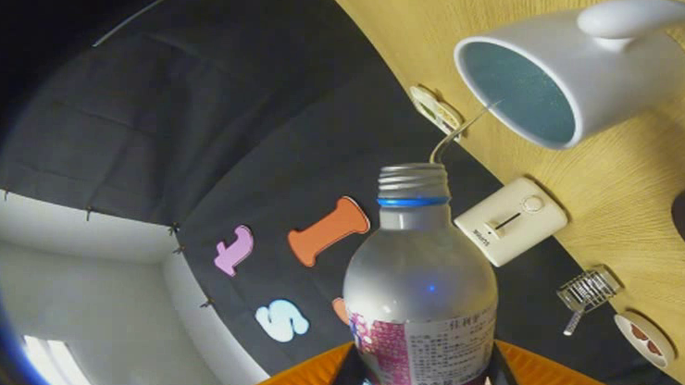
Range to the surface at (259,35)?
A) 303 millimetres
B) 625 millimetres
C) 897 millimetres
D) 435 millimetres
B) 625 millimetres
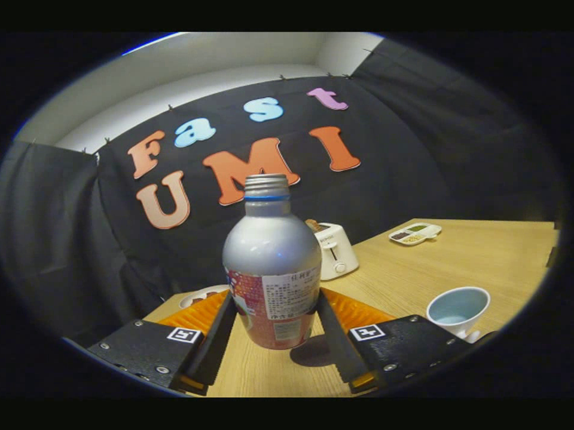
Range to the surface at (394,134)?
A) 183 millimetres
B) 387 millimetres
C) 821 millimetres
C) 821 millimetres
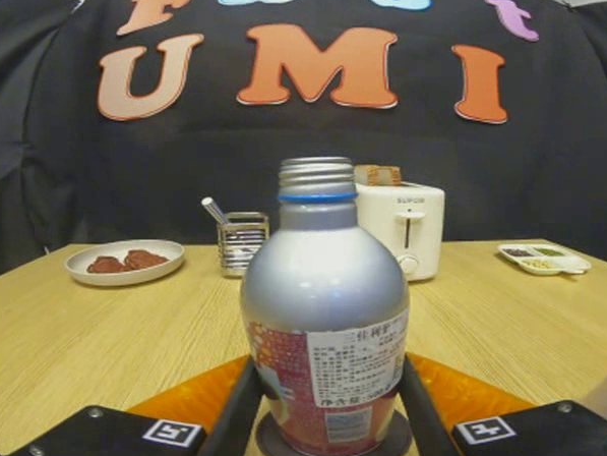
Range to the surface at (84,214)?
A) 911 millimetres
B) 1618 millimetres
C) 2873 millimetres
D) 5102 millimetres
A) 911 millimetres
